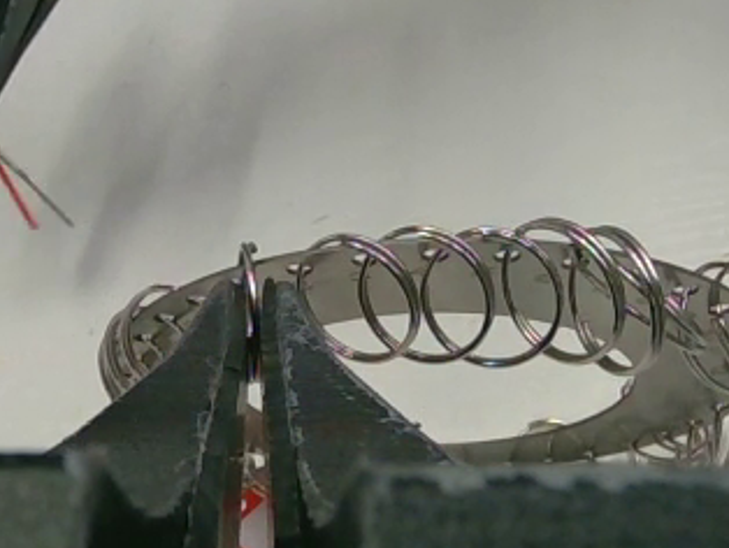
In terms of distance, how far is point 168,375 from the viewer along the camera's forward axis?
10.2 centimetres

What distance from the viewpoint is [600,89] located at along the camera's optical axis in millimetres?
337

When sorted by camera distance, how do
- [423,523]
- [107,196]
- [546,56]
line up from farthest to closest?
[107,196]
[546,56]
[423,523]

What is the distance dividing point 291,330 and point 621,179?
215 mm

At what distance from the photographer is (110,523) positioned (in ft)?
0.117

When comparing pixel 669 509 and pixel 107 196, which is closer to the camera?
pixel 669 509

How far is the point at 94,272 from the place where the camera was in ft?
1.321

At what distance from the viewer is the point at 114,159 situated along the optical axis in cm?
45.0

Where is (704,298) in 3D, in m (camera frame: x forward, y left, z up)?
(0.170, -0.060, -0.004)

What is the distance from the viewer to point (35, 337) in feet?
1.286

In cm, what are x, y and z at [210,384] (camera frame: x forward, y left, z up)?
(9.9, 1.7, -1.2)

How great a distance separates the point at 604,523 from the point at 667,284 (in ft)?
0.463

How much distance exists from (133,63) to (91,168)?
0.081 meters

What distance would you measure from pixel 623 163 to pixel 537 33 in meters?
0.084

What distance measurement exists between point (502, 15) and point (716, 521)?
1.219 feet

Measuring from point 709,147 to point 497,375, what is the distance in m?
0.101

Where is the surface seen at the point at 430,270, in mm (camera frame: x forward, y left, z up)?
(166, -11, 1)

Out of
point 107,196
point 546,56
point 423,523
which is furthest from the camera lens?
point 107,196

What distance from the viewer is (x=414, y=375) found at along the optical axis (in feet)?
0.979

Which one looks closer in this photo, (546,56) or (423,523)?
(423,523)

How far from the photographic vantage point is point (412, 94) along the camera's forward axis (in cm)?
37.9

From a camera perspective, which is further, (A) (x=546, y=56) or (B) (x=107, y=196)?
(B) (x=107, y=196)

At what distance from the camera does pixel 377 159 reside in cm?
36.5
